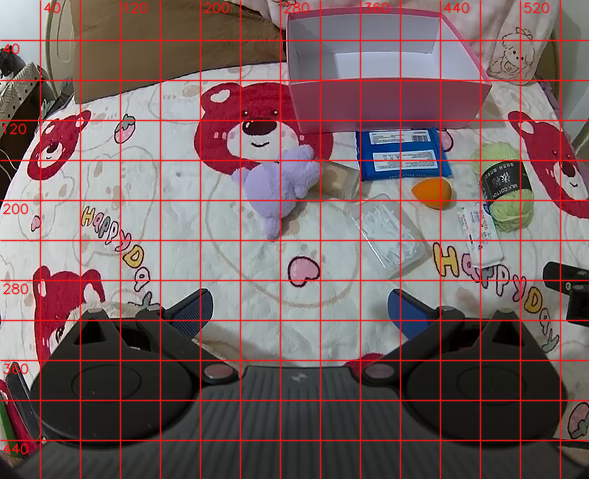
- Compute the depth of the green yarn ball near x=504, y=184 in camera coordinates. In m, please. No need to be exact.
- Around 0.26 m
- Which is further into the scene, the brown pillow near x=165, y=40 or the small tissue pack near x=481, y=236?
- The brown pillow
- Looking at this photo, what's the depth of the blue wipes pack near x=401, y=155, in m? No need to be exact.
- Around 0.35 m
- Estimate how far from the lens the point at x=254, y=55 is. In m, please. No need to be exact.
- Around 0.44 m
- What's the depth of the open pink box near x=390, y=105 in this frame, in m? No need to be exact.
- Around 0.33 m
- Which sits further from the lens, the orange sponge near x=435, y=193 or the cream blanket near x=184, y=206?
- The cream blanket
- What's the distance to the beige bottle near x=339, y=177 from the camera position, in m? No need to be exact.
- Around 0.33 m
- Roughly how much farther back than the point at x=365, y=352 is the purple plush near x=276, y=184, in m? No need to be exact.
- Around 0.05 m
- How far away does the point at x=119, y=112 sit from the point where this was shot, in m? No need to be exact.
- Around 0.48 m
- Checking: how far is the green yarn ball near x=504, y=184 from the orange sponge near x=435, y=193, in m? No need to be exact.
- Around 0.10 m
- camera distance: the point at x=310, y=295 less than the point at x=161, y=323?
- No
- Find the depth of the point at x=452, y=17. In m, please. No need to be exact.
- Around 0.33 m
